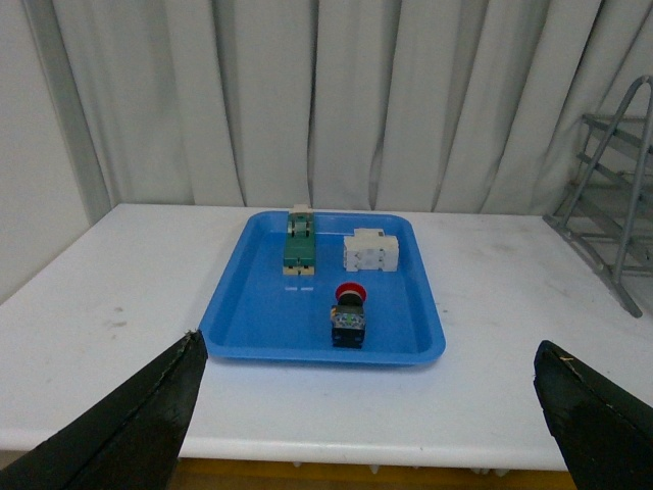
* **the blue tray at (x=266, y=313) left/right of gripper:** left
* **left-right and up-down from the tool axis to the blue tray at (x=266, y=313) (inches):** 3 left; 10 down
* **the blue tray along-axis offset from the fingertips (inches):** 13
